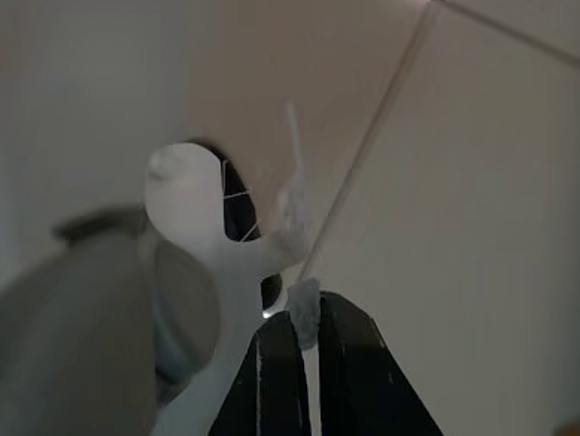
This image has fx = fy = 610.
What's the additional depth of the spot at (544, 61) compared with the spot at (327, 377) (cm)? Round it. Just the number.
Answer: 52
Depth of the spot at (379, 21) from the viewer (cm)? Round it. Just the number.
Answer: 60
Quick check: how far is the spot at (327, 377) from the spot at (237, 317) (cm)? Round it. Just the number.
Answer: 6
